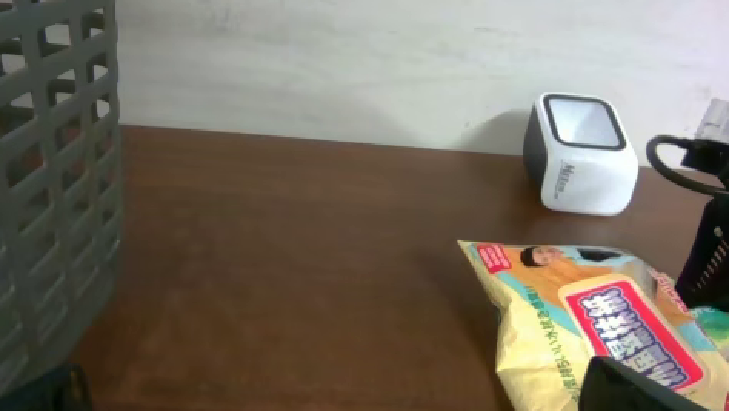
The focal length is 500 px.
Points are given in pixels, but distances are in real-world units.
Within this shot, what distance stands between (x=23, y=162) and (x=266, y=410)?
0.18 m

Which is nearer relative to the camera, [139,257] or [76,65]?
[76,65]

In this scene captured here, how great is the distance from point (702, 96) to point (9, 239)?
0.70 m

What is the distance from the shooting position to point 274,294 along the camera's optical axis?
1.220ft

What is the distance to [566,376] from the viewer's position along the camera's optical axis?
0.940 ft

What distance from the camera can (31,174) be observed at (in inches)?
8.49

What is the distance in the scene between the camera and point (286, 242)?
43.3 centimetres

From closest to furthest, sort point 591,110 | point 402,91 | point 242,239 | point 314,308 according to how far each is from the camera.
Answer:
point 314,308
point 242,239
point 591,110
point 402,91

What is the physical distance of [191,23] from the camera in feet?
1.87

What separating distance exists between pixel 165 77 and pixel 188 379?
0.42 metres

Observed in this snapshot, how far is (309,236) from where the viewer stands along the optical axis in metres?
0.44

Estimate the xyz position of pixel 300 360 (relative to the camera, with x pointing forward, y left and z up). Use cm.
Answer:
(32.0, 4.2, -10.0)

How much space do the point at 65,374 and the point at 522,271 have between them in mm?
299

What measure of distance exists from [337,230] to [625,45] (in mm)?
402

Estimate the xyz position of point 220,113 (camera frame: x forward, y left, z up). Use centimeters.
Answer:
(62.3, 18.2, 11.6)

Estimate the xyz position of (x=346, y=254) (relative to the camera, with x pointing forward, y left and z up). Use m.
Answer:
(0.426, 0.016, -0.042)

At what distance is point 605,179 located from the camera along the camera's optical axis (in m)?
0.50

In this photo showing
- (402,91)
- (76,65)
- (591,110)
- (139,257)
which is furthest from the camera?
(402,91)

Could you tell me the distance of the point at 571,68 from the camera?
23.44 inches

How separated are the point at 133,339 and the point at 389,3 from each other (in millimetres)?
435

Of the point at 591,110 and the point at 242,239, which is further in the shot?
the point at 591,110

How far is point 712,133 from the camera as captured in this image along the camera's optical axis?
0.37 metres

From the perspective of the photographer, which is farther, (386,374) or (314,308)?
(314,308)
